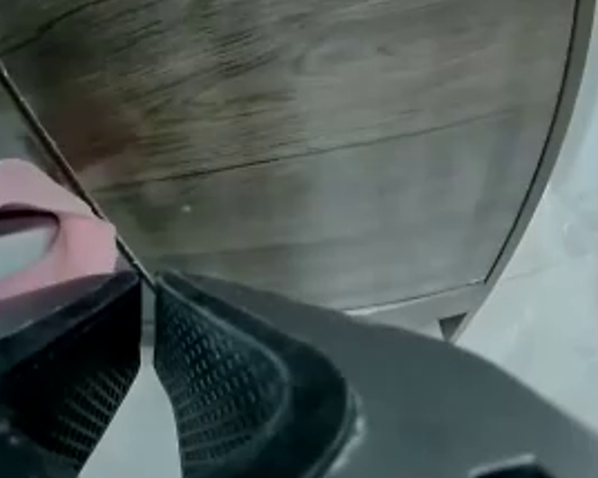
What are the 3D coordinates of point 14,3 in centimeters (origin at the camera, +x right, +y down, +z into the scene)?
(-14.4, -11.9, 10.4)

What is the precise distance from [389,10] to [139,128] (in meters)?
0.163

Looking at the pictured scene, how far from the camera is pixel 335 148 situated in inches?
9.09

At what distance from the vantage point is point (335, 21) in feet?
0.520

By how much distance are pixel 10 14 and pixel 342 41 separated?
19.1cm

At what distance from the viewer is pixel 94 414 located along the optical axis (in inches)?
3.37

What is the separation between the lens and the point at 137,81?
0.163m

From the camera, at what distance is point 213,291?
0.099 meters

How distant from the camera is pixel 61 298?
78mm

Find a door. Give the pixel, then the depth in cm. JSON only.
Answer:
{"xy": [324, 5], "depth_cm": 15.0}

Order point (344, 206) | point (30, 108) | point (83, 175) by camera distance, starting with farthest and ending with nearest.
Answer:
1. point (344, 206)
2. point (83, 175)
3. point (30, 108)

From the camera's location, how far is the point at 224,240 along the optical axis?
0.980 feet

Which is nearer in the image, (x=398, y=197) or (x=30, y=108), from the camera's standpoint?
(x=30, y=108)

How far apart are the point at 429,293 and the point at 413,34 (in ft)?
1.064

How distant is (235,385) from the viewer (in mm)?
84

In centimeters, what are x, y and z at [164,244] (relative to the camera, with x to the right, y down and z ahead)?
(-11.7, 1.0, 29.7)

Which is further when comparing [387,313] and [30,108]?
[387,313]

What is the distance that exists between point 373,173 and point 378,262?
125mm
